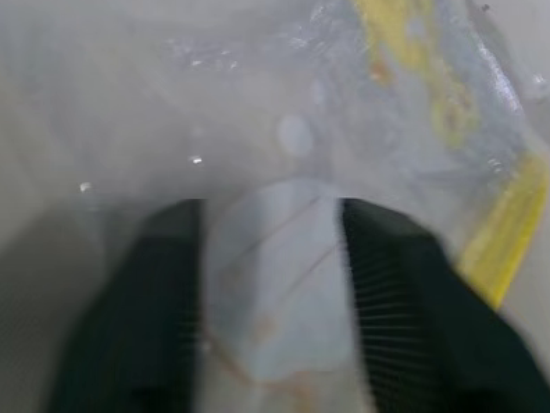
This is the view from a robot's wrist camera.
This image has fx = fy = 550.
Point (74, 198) is how far from the camera?
89mm
Point (409, 148) is how far from the camera?
167mm
Point (278, 212) is how far from the camera?
135mm
Point (40, 54) is how far from the camera?
92mm
Point (393, 2) is how far from the camera?
192mm
Point (507, 52) is how far from the camera?
261mm
In the actual world, point (443, 173) is how far from point (278, 212)?
70mm
